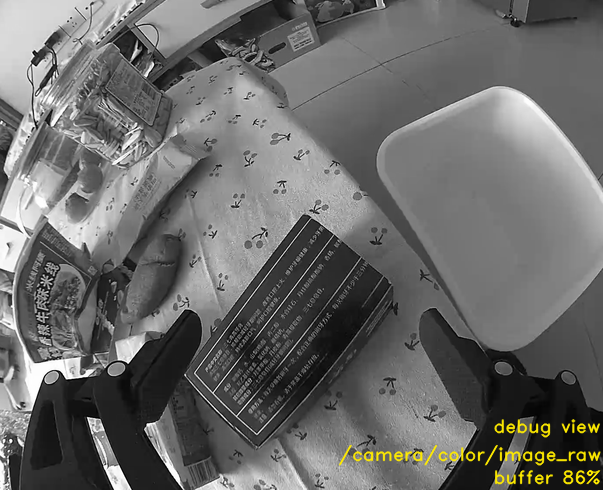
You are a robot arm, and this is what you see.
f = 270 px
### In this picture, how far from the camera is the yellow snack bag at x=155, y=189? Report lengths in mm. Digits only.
220

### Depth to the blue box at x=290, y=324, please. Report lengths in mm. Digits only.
118

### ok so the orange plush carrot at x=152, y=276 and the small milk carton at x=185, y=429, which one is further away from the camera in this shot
orange plush carrot

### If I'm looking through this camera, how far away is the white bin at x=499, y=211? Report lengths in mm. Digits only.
335

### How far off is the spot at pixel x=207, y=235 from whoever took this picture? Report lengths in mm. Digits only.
195

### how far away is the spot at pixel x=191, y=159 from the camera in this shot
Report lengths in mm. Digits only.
199

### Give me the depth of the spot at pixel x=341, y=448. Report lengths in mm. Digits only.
126

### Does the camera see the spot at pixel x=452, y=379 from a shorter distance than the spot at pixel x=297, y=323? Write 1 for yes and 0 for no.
1

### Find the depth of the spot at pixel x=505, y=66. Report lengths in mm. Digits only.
465

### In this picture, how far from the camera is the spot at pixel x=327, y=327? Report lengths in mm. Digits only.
114

